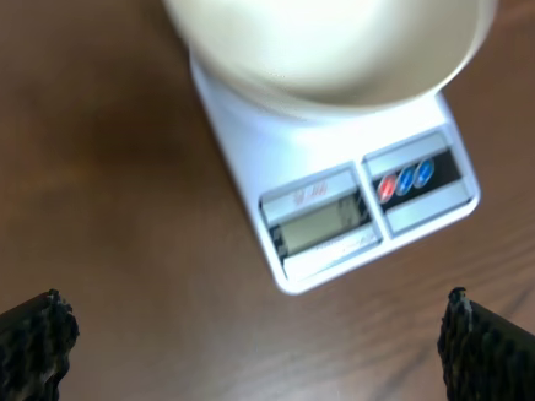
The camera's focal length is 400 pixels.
> I need the approach-axis distance from the fingertips to the blue button seen at (425, 169). [centimetres] Leave out the unit.
17.2
> What is the current distance between the fingertips and the red button seen at (387, 187)? [centimetres] Leave out the unit.
18.7
> I need to line up with the blue button seen at (425, 169). How far sideways? [centimetres]
11.0 right
> Current distance from fingertips to the white scale seen at (357, 184)? [centimetres] Leave out the unit.
17.6
